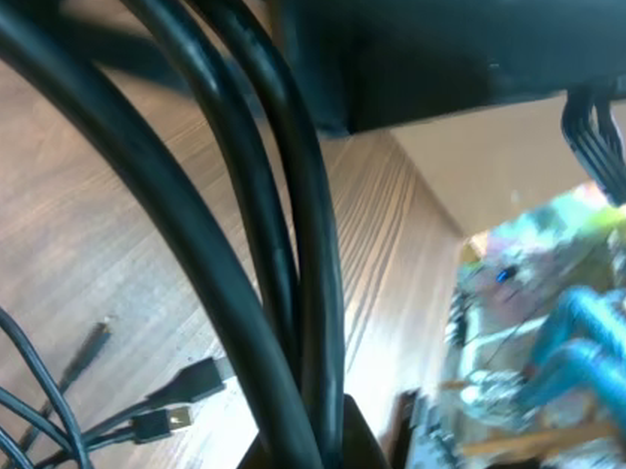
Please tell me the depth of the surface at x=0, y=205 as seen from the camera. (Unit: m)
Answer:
about 0.307 m
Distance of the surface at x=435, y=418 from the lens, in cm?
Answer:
about 52.1 cm
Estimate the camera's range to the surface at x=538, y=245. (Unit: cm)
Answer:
about 230.3 cm
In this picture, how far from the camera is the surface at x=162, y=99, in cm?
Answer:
about 44.5 cm
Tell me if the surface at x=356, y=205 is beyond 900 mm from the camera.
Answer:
no
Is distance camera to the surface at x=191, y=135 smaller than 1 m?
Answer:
yes
